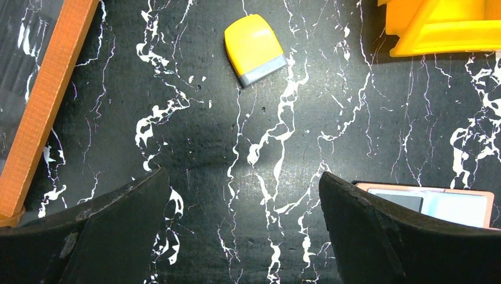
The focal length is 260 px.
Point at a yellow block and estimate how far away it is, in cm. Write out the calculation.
Pixel: (255, 49)
Opposite edges: (238, 19), (266, 75)
Size in the image = √((266 - 238)² + (75 - 19)²) = 63 px
Physical size ≈ 5.3 cm
Depth = focal length · physical size / size in the image = 260 · 5.3 / 63 = 21.9 cm
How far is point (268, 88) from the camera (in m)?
0.244
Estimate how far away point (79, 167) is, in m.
0.240
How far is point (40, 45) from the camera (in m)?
0.220
